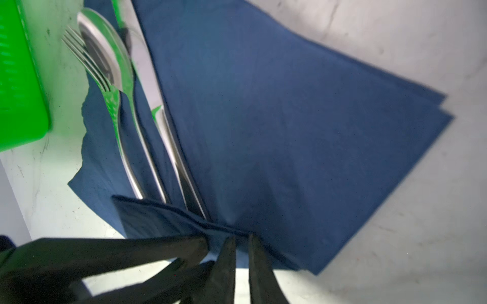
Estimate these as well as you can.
Does the napkin near x=263, y=132 lie left or right of the jaws? Answer: right
Does the utensils near x=100, y=47 lie left or right of the jaws? Answer: left
3.8 centimetres forward along the gripper axis — would that still leave it short of the utensils near x=100, y=47? Answer: yes
